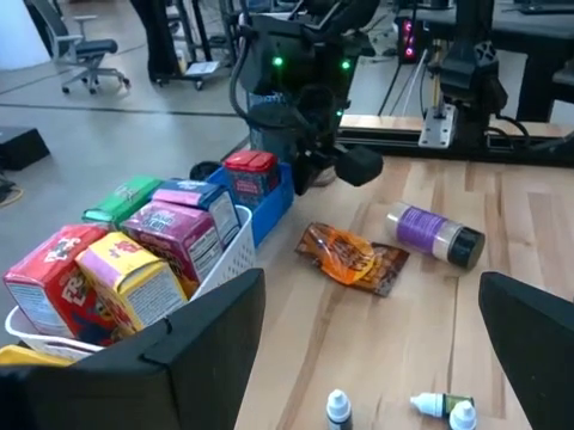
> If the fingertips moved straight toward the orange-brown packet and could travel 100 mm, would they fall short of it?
yes
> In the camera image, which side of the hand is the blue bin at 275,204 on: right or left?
left
